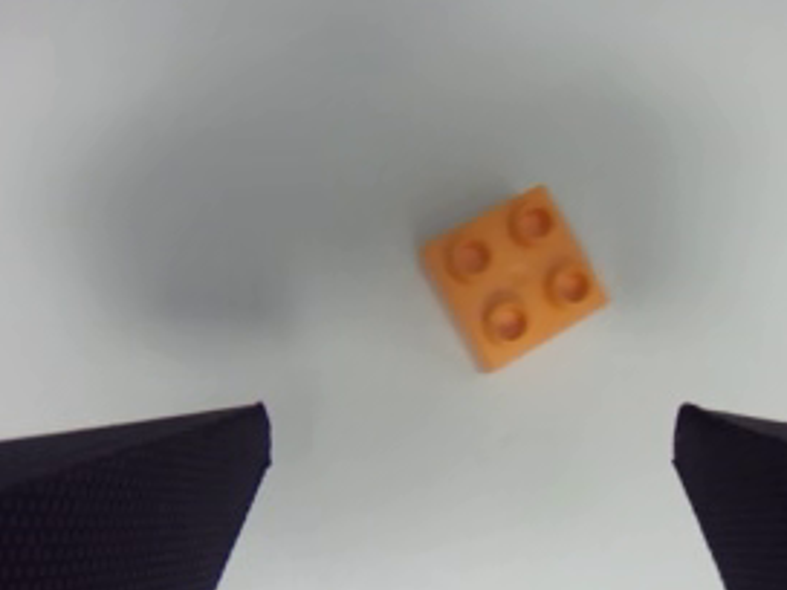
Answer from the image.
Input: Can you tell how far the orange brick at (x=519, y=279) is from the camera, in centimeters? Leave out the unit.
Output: 14.5
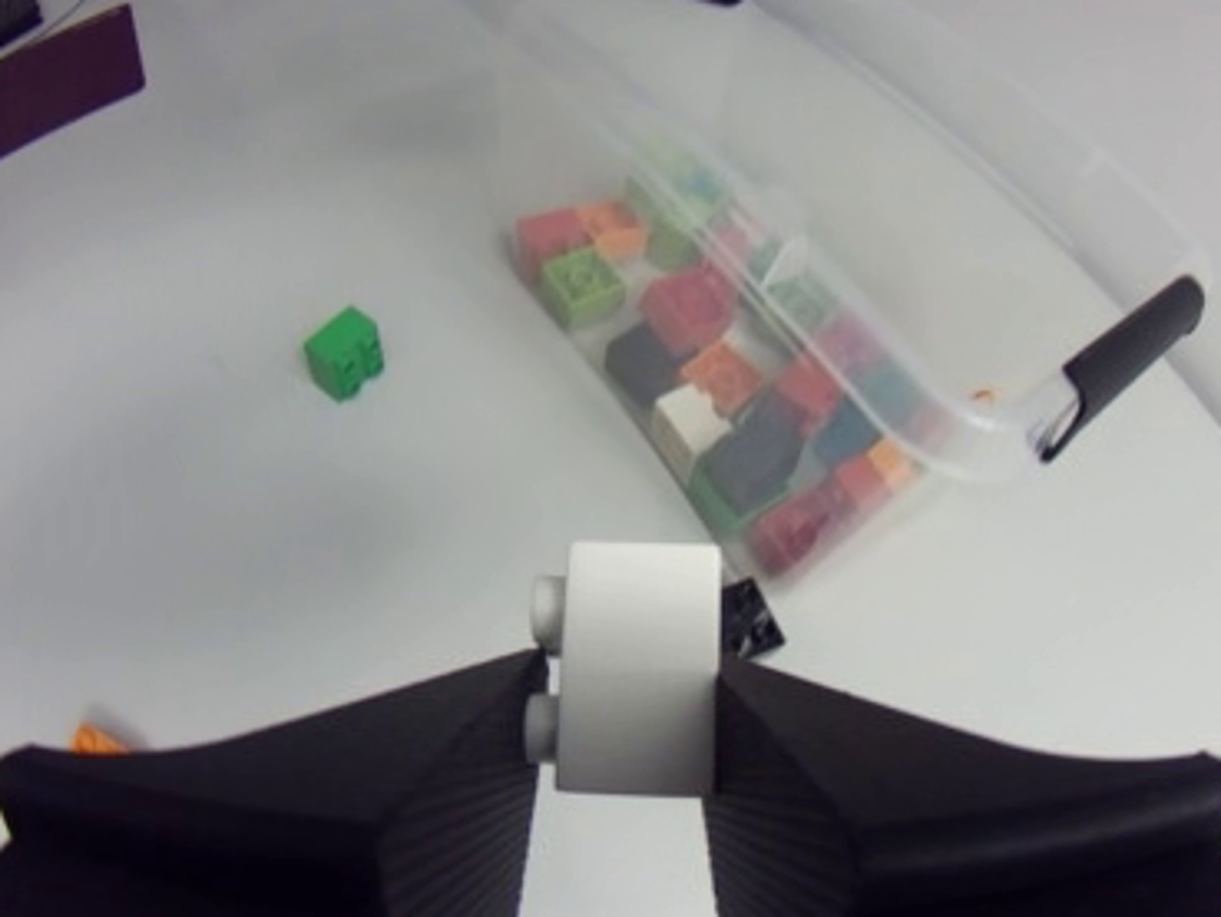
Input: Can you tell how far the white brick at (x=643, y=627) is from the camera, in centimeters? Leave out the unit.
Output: 9.2
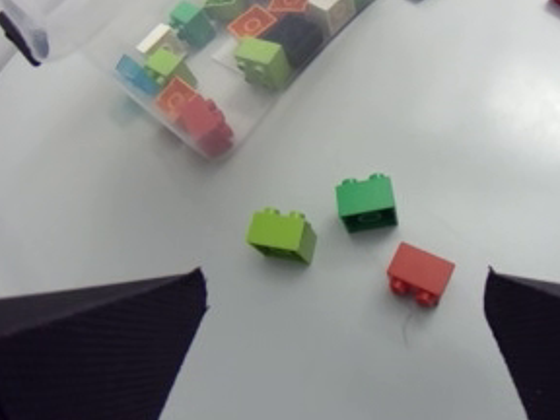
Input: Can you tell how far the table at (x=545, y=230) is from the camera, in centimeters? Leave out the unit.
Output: 24.9
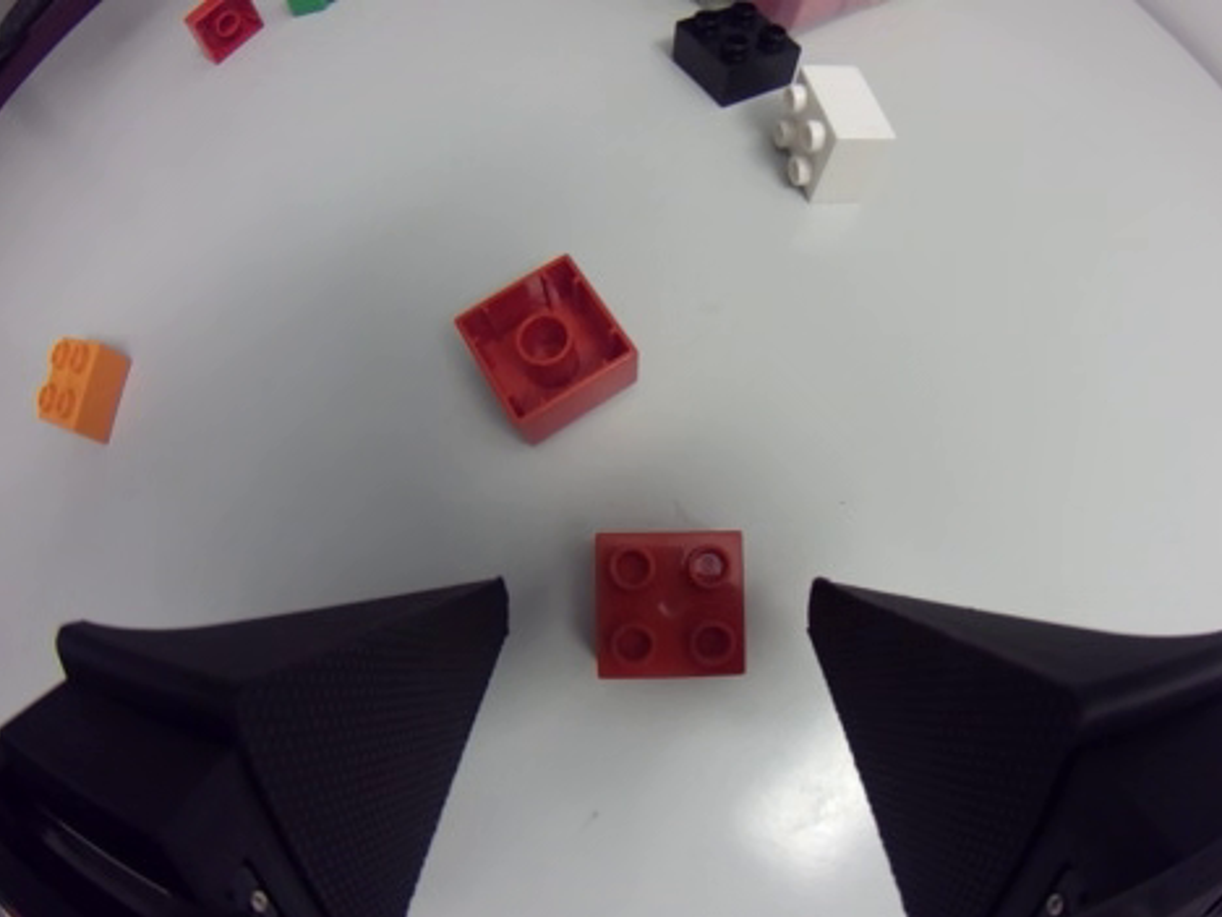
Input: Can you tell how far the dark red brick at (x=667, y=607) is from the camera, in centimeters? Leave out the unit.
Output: 12.1
